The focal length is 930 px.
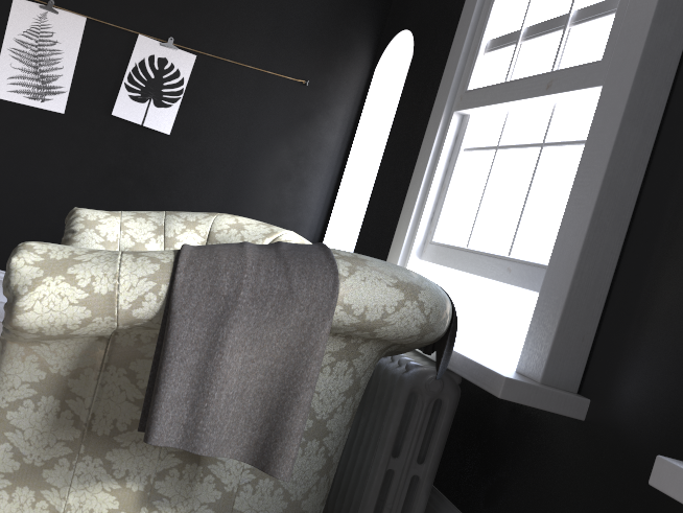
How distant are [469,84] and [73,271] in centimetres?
266

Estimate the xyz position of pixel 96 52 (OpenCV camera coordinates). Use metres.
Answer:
(-1.63, -1.35, 6.16)

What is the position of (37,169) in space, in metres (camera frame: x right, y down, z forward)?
(-2.01, -0.57, 6.13)

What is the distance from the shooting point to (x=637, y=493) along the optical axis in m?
2.48

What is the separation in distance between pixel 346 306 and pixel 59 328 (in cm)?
68

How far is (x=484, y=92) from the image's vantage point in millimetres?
4088

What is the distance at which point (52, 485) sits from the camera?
2311 mm

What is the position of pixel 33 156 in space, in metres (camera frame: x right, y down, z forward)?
(-2.03, -0.66, 6.12)

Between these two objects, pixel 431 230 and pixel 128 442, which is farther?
pixel 431 230

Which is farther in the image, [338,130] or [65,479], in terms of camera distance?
[338,130]

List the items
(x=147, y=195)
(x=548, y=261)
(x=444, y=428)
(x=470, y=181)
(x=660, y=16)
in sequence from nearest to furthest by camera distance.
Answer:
(x=660, y=16), (x=548, y=261), (x=444, y=428), (x=470, y=181), (x=147, y=195)

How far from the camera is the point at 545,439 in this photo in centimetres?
299

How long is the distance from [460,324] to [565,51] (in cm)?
162

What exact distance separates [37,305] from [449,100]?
2798mm

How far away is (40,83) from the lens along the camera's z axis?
20.0 feet

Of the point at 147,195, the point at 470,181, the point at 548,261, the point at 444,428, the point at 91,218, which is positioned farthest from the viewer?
the point at 147,195

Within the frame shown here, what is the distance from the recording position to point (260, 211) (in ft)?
21.4

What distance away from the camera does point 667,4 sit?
2.84 meters

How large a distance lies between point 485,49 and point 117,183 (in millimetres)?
2969

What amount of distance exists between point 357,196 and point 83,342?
14.6 feet

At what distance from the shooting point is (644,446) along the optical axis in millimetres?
2505

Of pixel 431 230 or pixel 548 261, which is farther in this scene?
pixel 431 230

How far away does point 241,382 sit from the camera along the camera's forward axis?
7.20 feet
